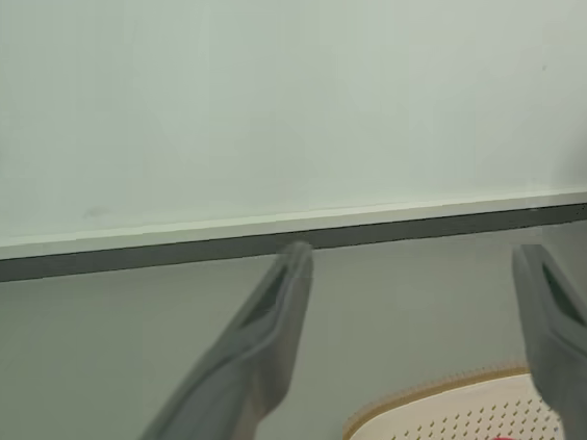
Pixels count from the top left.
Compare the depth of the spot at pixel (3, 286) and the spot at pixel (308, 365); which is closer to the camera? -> the spot at pixel (308, 365)
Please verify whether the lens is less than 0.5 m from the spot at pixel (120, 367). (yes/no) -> no
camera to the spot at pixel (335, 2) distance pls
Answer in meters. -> 0.563 m
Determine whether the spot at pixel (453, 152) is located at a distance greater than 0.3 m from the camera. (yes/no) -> yes
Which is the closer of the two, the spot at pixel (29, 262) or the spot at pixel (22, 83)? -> the spot at pixel (22, 83)
